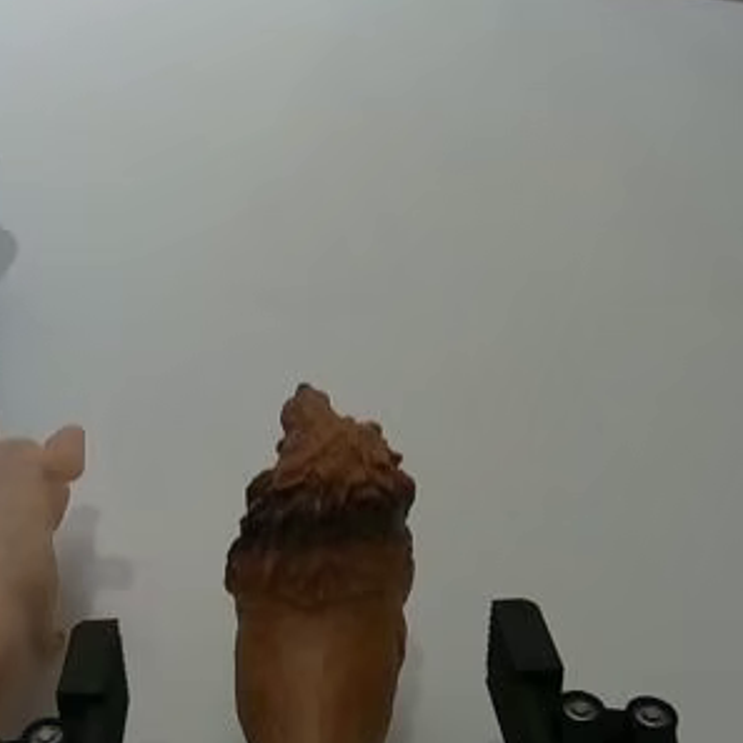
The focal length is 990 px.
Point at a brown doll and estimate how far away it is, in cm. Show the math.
Location: (318, 559)
Edges: (239, 618), (404, 623)
Size in the image = √((404 − 239)² + (623 − 618)²) = 165 px
Physical size ≈ 2.7 cm
Distance = focal length × physical size / size in the image = 990 × 2.7 / 165 = 16.2 cm
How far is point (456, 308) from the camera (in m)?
0.299
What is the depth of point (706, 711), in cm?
21.4
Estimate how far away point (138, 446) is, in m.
0.259
